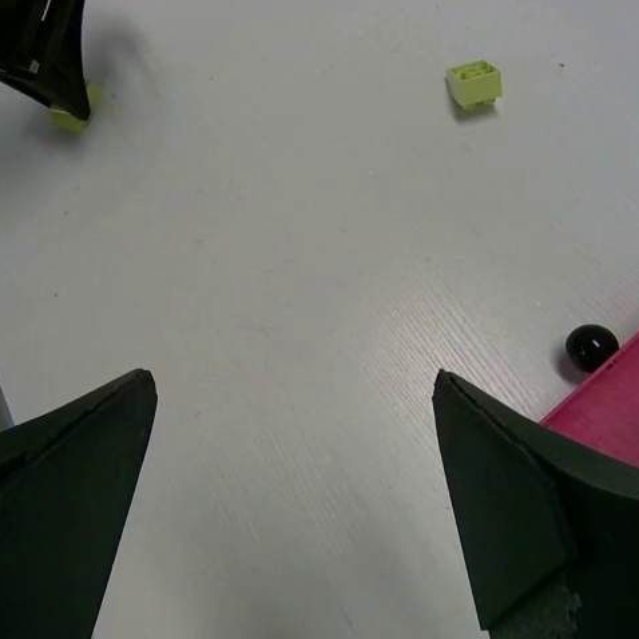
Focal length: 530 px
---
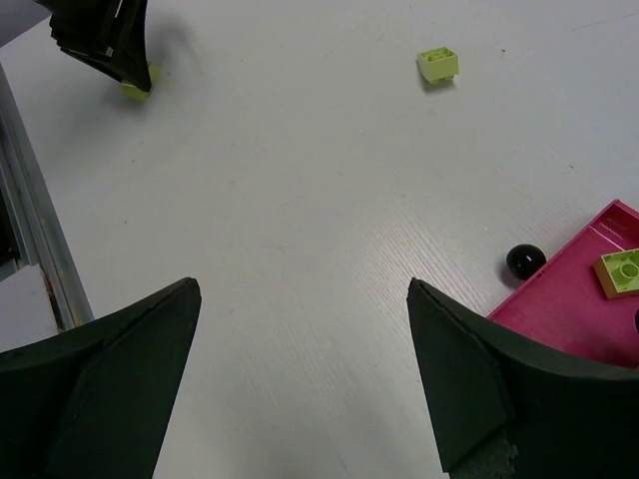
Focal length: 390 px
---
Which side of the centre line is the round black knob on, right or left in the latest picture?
Right.
